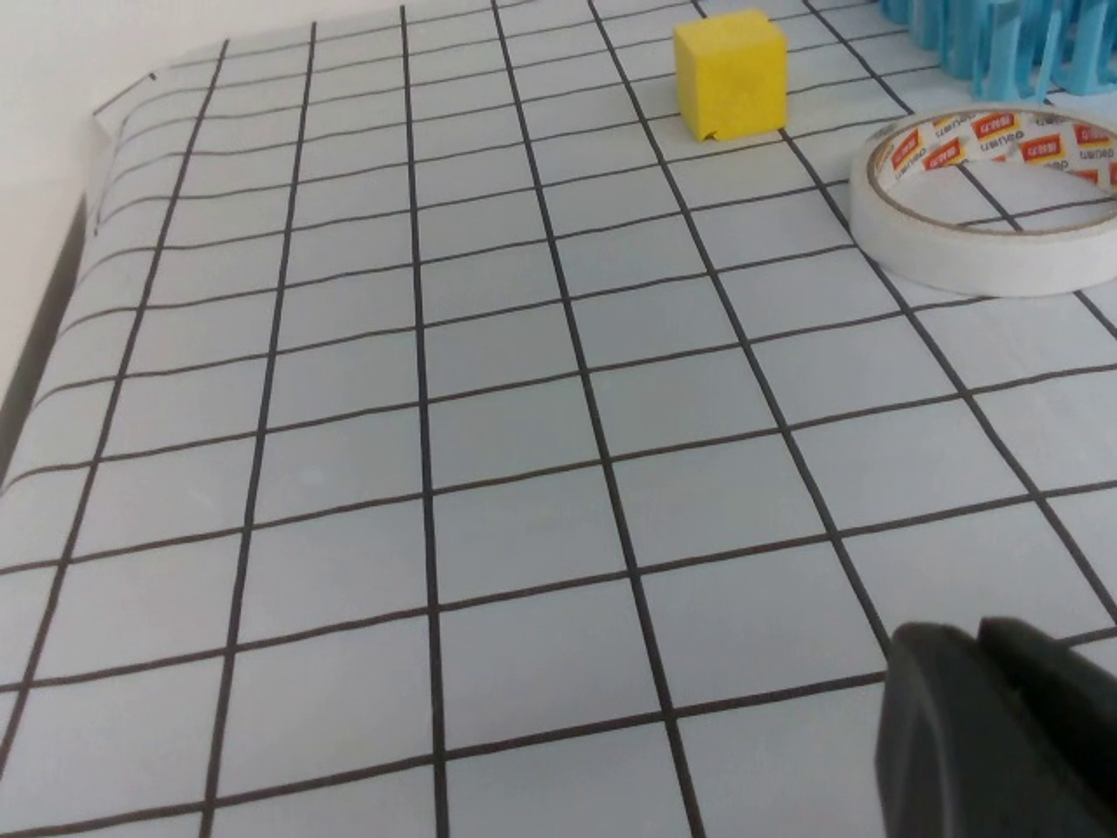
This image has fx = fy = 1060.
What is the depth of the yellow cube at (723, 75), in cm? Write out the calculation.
Actual size ≈ 4.4 cm
Edge pixels: (678, 79), (786, 71)
Size in pixels = sqrt((786 - 678)^2 + (79 - 71)^2) = 108 px
Distance from the camera = focal length * actual size / size in pixels = 1060 * 4.4 / 108 = 43.2 cm
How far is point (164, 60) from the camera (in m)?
0.624
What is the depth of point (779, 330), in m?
0.331
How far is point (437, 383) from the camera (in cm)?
33.2
